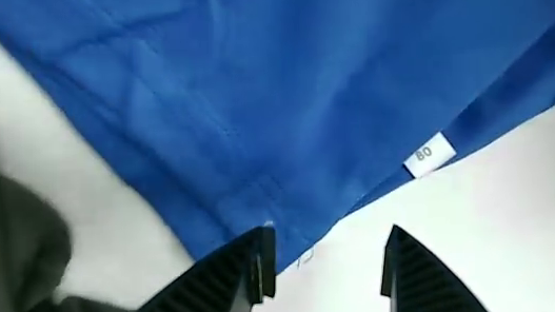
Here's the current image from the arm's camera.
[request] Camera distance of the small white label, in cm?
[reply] 15.7 centimetres
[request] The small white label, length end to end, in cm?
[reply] 1.6 centimetres
